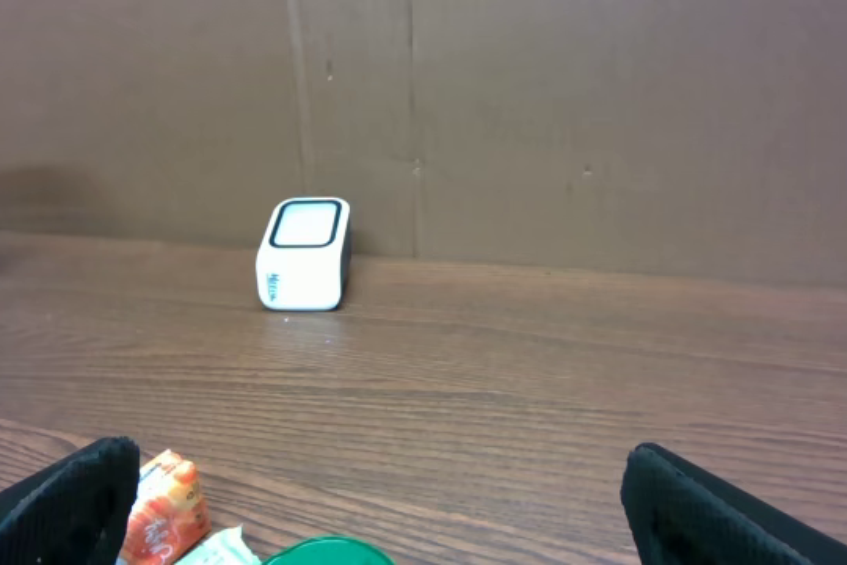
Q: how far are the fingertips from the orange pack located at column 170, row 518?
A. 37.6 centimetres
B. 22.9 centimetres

B

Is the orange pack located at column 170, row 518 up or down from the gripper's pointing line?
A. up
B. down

B

